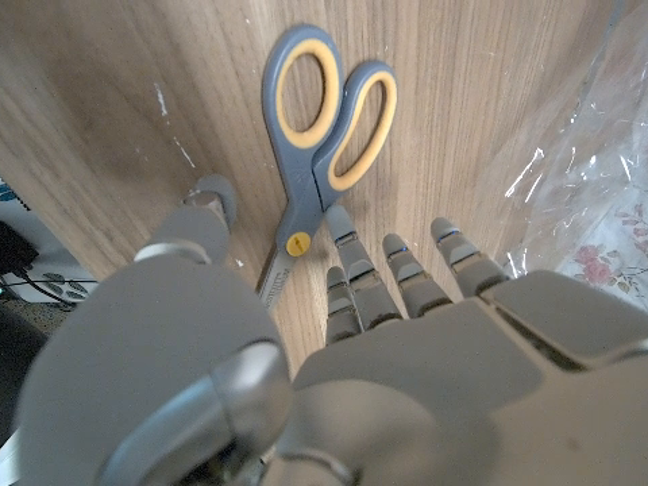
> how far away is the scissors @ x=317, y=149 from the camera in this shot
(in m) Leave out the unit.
0.171
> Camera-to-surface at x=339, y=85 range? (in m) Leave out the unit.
0.159
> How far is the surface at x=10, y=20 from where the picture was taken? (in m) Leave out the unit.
0.101
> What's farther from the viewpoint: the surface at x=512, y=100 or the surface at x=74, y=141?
surface at x=512, y=100
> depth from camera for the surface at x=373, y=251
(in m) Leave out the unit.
0.263
